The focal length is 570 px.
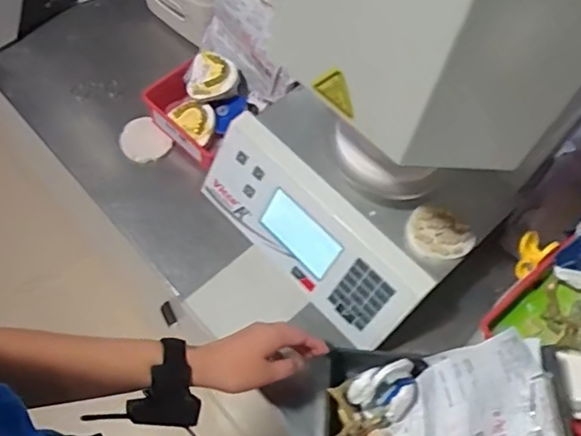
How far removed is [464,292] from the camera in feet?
2.622

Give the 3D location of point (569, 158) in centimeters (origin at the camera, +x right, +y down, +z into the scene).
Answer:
(39.7, -8.5, 82.8)

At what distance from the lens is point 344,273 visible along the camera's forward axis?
0.698 meters

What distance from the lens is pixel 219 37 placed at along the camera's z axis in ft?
2.925

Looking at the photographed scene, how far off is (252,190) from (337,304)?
0.186m

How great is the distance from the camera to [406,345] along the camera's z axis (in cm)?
76.2

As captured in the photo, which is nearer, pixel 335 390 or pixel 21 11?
pixel 335 390

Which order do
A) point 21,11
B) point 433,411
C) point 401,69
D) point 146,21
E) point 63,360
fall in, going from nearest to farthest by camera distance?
point 401,69 → point 63,360 → point 433,411 → point 21,11 → point 146,21

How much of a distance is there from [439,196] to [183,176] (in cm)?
37.6

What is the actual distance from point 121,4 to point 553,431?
957mm

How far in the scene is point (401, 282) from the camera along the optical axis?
2.165 feet

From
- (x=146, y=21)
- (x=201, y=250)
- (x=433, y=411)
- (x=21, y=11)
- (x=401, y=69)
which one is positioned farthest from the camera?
(x=146, y=21)

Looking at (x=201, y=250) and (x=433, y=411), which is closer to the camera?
(x=433, y=411)

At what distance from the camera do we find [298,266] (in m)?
0.741

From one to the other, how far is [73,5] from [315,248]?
25.63 inches

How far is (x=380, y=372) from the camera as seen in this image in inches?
25.67

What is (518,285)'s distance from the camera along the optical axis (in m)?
0.669

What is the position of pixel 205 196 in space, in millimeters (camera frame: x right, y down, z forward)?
(-124, -31, 819)

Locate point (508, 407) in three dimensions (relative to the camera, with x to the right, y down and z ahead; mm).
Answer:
(216, 188, 575)

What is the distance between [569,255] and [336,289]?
269 millimetres

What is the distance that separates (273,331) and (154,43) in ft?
2.173

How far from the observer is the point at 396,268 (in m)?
0.662

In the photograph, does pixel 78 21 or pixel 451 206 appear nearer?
pixel 451 206
